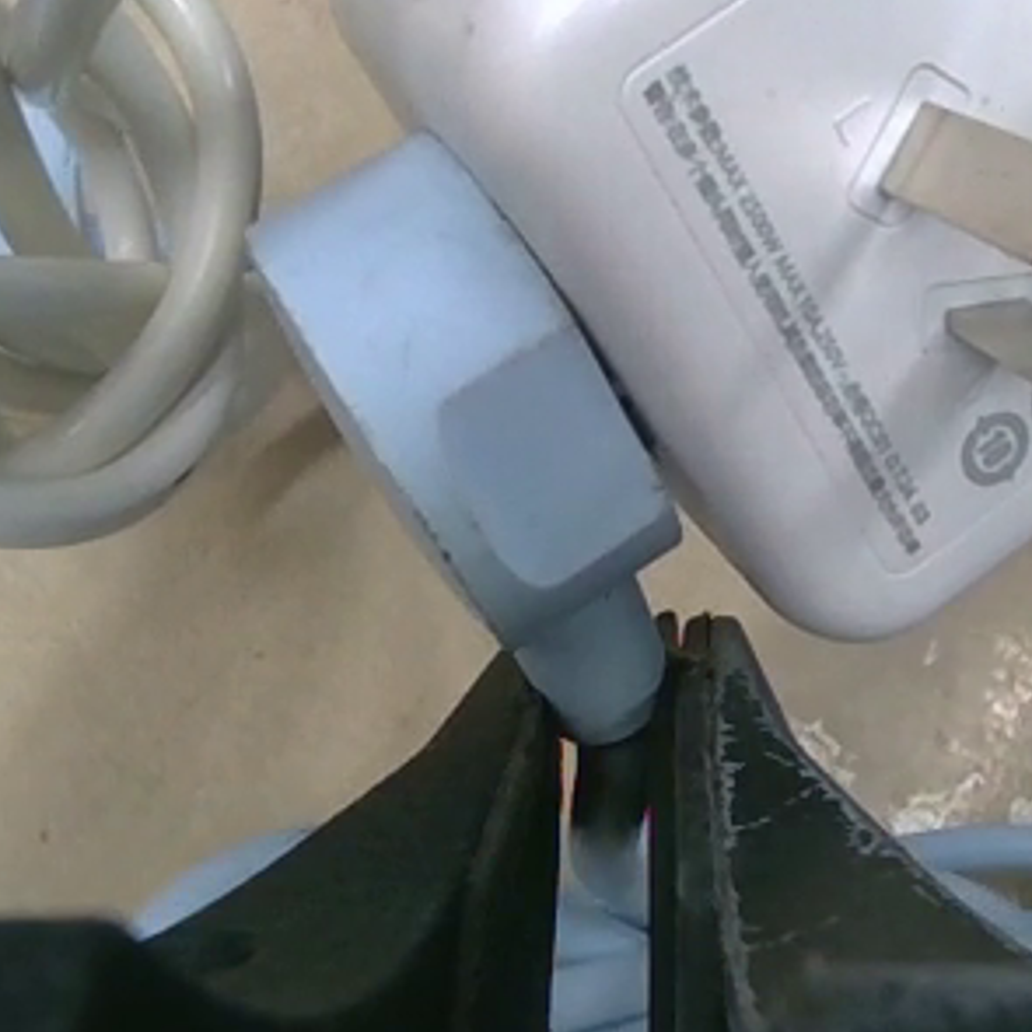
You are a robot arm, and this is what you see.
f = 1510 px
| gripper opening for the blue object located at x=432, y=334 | 1.5cm |
